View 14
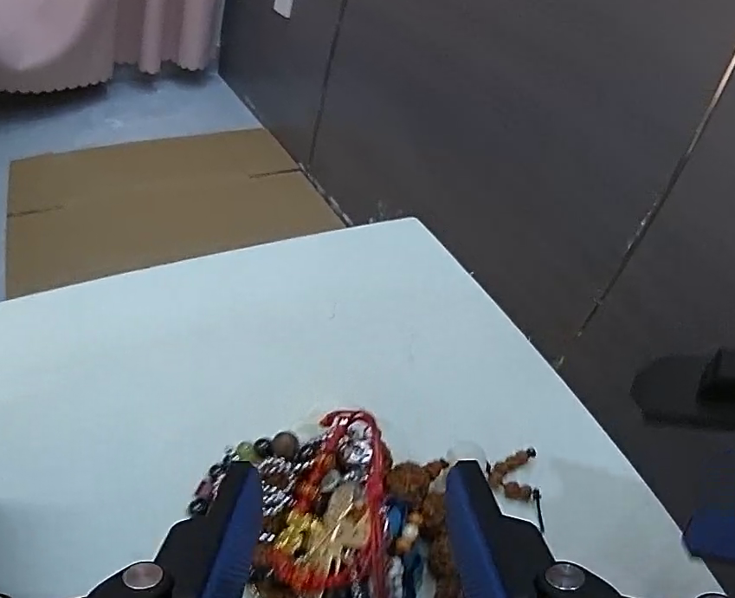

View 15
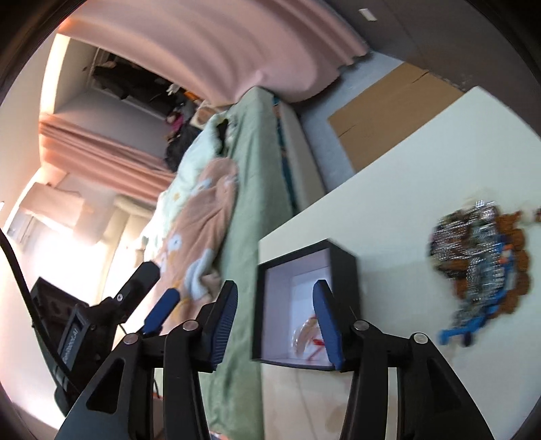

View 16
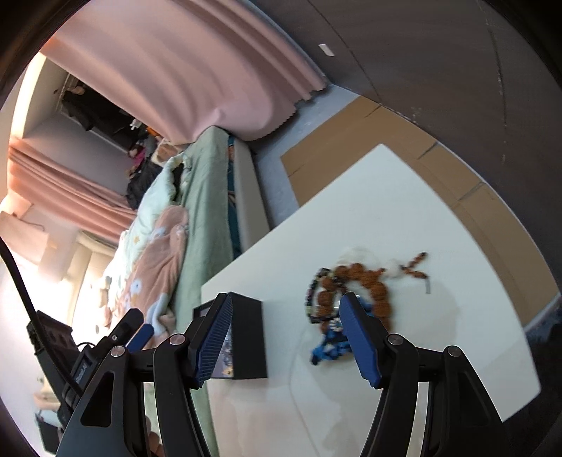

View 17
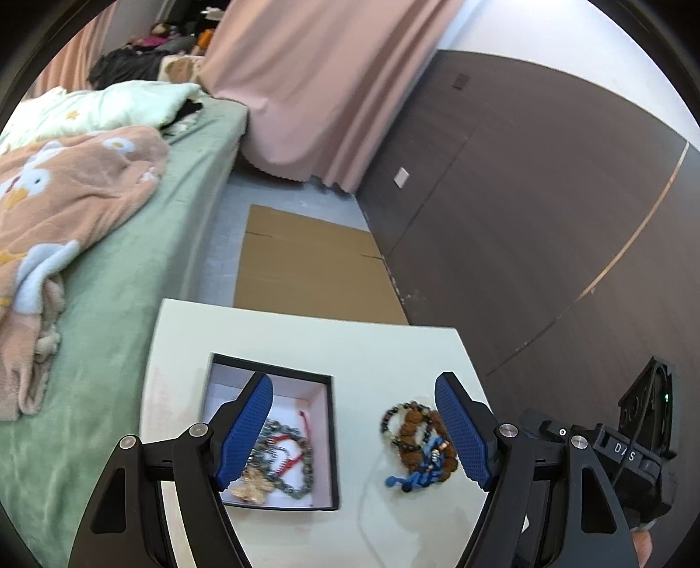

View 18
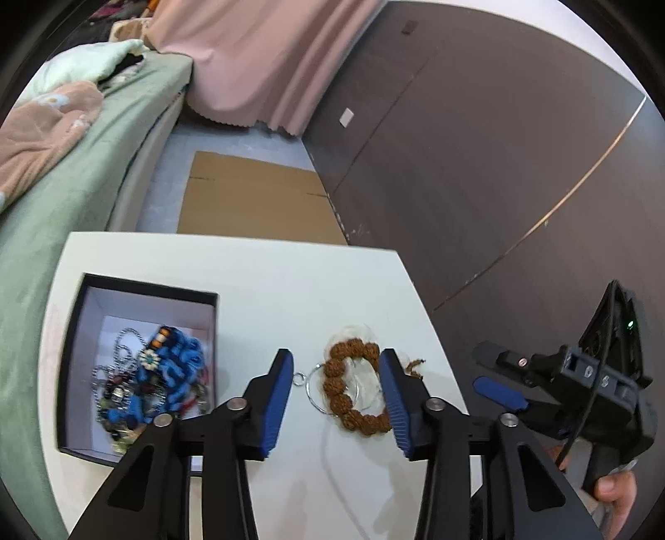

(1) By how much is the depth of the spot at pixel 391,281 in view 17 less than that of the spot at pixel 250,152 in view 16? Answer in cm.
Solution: 27.2 centimetres
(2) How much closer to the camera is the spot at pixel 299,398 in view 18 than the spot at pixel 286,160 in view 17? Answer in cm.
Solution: 105.0 centimetres
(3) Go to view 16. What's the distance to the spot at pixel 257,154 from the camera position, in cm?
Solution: approximately 155.2 centimetres
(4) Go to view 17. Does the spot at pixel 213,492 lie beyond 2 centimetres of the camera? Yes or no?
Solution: yes
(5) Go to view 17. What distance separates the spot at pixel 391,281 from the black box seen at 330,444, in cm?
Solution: approximately 108.8 centimetres
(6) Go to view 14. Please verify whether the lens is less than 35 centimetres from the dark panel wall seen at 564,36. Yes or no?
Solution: no
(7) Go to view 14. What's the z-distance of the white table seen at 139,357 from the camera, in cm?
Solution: approximately 21.9 centimetres
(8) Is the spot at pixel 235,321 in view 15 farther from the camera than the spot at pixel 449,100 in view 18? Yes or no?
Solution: no
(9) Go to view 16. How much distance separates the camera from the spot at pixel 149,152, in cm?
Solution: approximately 177.3 centimetres
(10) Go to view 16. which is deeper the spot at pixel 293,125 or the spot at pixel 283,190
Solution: the spot at pixel 293,125
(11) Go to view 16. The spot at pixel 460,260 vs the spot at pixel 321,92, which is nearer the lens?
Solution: the spot at pixel 460,260
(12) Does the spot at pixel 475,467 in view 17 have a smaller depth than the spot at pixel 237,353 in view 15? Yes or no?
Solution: yes
